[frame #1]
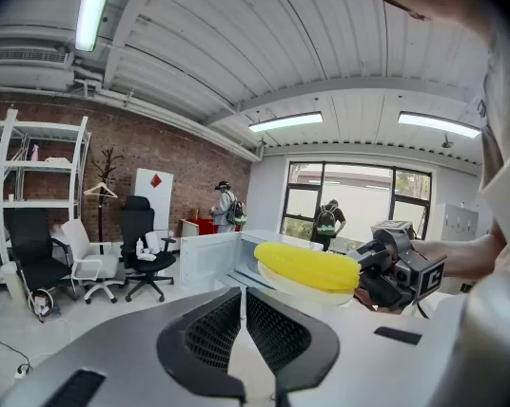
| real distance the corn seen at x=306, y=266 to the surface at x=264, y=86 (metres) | 2.51 |
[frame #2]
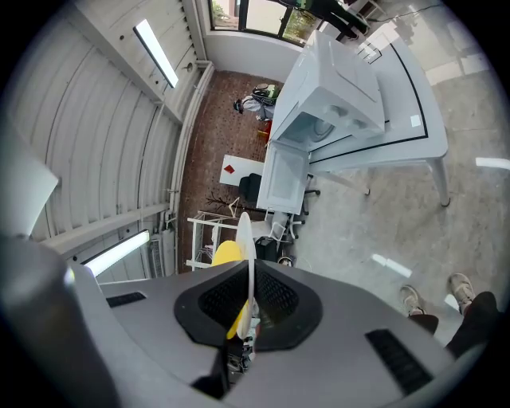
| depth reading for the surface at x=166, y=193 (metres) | 2.74 |
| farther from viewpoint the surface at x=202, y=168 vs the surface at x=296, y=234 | surface at x=202, y=168 |
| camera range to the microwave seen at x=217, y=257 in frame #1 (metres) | 0.71 |
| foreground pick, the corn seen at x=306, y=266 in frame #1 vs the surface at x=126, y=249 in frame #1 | corn seen at x=306, y=266 in frame #1 |
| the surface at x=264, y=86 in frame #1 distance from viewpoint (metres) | 1.87 |
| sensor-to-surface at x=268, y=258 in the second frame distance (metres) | 2.00 |
